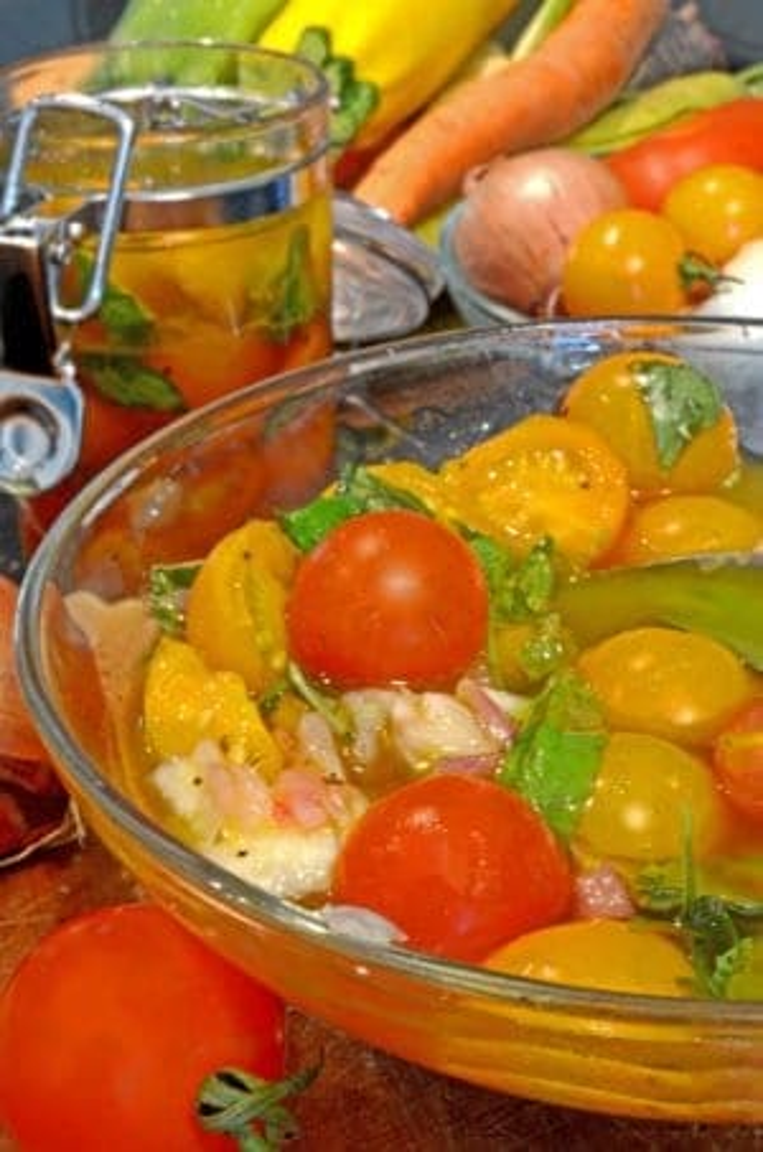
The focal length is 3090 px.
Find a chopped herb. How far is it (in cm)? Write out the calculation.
Position in the image: (558, 751)
Endpoints: (548, 822), (570, 672)
Size in the image = √((570 - 548)² + (822 - 672)²) = 152 px
Physical size ≈ 2.5 cm
Depth = focal length × physical size / size in the image = 3090 × 2.5 / 152 = 50.8 cm
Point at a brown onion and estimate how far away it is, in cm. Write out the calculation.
Position in the image: (527, 222)
Endpoints: (474, 286), (586, 156)
Size in the image = √((586 - 474)² + (286 - 156)²) = 172 px
Physical size ≈ 4.2 cm
Depth = focal length × physical size / size in the image = 3090 × 4.2 / 172 = 75.5 cm
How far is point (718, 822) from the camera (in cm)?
50.3
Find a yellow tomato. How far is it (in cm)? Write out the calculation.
Position in the image: (598, 957)
Endpoints: (494, 952), (690, 967)
Size in the image = √((690 - 494)² + (967 - 952)²) = 197 px
Physical size ≈ 3.0 cm
Depth = focal length × physical size / size in the image = 3090 × 3.0 / 197 = 47.1 cm
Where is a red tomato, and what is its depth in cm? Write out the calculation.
Position in the image: (456, 865)
Endpoints: (342, 850), (568, 881)
Size in the image = √((568 - 342)² + (881 - 850)²) = 228 px
Physical size ≈ 3.6 cm
Depth = focal length × physical size / size in the image = 3090 × 3.6 / 228 = 48.8 cm
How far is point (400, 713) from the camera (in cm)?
52.1
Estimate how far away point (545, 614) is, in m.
0.546
